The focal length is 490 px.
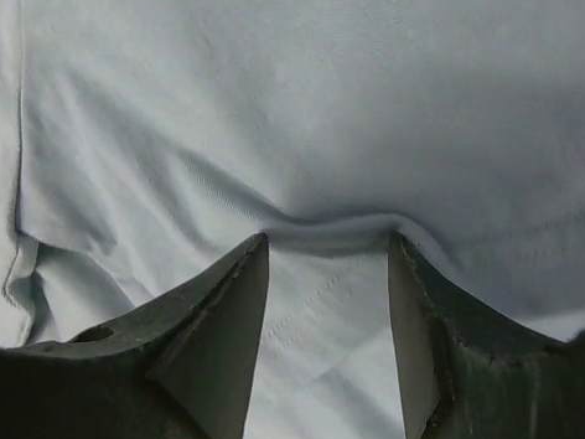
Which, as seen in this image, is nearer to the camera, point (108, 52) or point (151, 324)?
point (151, 324)

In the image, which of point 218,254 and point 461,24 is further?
point 218,254

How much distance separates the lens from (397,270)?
0.406 ft

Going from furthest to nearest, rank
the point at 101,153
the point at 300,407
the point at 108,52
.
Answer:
the point at 300,407
the point at 101,153
the point at 108,52

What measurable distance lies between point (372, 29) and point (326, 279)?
8.7 centimetres

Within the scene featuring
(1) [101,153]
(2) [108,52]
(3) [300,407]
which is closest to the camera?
(2) [108,52]

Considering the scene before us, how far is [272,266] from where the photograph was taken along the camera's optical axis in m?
0.179

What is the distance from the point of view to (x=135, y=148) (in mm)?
174

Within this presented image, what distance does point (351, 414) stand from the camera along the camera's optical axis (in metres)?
0.207

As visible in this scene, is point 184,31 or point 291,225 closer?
point 184,31

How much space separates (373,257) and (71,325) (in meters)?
0.162

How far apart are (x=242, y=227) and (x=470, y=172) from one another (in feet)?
0.265

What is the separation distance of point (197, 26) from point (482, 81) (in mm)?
83

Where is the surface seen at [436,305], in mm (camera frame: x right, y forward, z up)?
(27, 89, -16)

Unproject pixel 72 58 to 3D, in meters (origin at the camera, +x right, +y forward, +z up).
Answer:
(-0.073, 0.165, 0.053)

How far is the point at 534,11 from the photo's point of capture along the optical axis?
0.106 meters

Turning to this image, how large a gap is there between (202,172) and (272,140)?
1.21 inches

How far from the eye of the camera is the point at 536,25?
0.108 metres

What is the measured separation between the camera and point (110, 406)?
0.186 feet

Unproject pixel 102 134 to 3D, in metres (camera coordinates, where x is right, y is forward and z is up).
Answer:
(-0.067, 0.177, 0.030)

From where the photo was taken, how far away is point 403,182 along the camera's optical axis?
0.142 metres

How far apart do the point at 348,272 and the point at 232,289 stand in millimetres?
69

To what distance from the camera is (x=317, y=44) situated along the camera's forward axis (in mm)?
131
